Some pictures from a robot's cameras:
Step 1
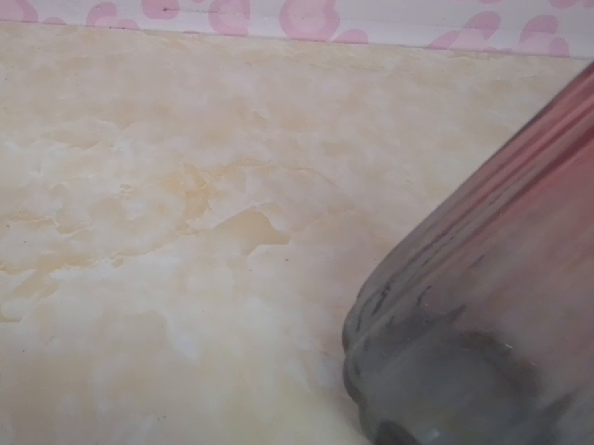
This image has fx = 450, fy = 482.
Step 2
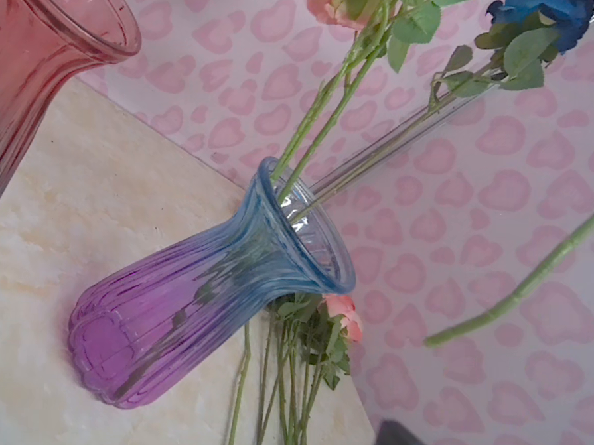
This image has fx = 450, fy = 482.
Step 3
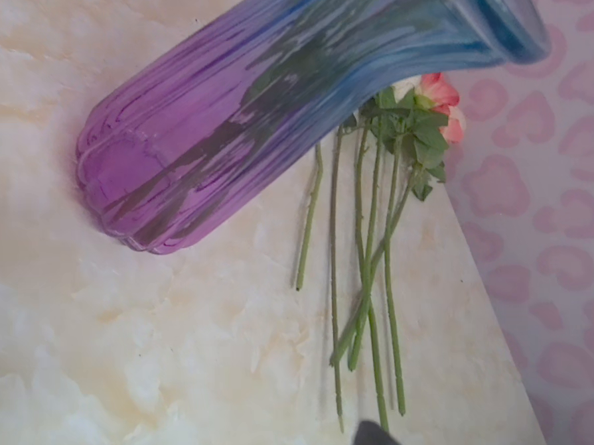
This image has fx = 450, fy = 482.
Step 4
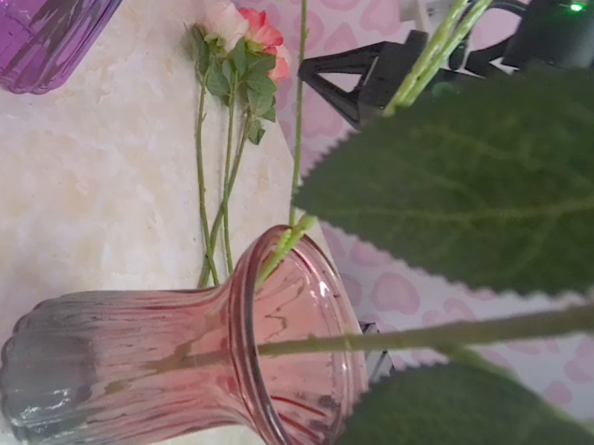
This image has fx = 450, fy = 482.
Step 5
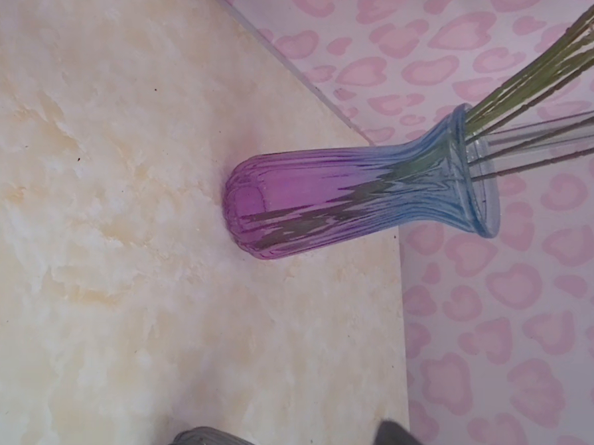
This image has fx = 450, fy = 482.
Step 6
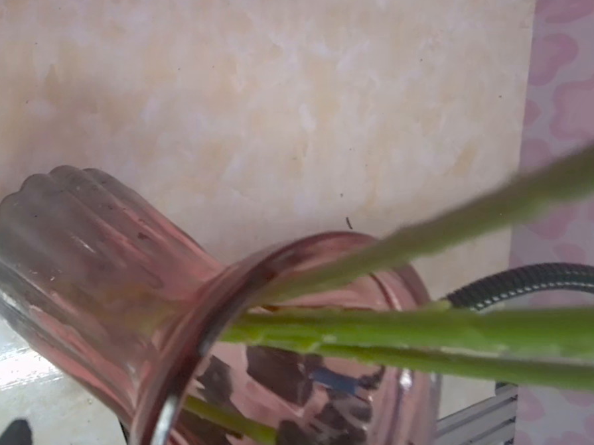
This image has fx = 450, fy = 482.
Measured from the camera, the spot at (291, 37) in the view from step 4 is 78.6 cm away.
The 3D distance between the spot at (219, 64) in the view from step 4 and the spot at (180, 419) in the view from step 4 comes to 49.4 cm.
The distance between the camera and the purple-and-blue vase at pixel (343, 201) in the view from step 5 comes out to 44.2 cm.
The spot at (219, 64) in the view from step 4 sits 61.4 cm from the camera.
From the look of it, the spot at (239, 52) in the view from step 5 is 54.4 cm from the camera.
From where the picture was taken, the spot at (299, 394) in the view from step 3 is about 36.5 cm away.
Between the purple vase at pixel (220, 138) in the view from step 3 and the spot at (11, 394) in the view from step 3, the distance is 15.7 cm.
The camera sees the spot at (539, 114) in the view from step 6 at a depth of 70.9 cm.
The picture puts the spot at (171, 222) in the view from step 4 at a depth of 46.7 cm.
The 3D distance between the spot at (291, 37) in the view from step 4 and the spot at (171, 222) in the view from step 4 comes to 45.3 cm.
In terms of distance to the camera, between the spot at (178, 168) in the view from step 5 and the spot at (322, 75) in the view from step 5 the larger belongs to the spot at (322, 75) in the view from step 5.
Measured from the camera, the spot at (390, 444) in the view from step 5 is 10.0 cm away.
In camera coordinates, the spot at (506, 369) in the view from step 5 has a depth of 86.6 cm.
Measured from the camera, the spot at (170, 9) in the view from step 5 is 44.0 cm away.
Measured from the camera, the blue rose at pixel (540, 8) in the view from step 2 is 42.8 cm away.
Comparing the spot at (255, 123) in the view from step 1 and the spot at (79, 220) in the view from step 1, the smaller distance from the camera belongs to the spot at (79, 220) in the view from step 1.
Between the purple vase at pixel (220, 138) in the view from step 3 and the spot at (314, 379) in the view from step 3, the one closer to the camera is the purple vase at pixel (220, 138) in the view from step 3.
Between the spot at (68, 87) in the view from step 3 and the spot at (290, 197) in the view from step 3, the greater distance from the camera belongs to the spot at (290, 197) in the view from step 3.
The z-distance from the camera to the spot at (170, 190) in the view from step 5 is 40.8 cm.
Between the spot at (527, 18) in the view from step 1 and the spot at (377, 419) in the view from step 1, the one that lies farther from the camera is the spot at (527, 18) in the view from step 1.
